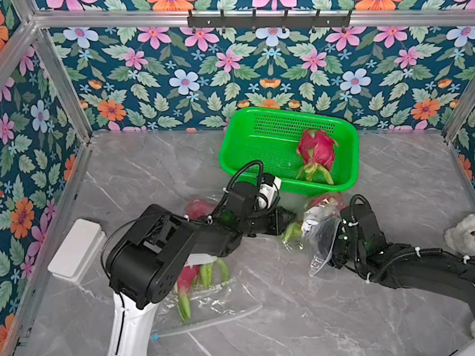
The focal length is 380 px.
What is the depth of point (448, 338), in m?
0.833
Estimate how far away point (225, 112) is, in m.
1.192
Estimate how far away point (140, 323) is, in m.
0.584
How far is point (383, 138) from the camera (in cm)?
121.9
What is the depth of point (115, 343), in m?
0.606
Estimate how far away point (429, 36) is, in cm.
100.1
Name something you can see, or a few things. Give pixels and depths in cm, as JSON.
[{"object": "black hook rail", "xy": [284, 22], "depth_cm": 93.2}]
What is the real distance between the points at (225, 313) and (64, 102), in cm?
78.3
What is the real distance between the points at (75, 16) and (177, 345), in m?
0.816
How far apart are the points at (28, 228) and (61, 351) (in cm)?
32.8
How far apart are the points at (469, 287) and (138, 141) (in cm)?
99.4
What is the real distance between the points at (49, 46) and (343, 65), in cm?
79.4
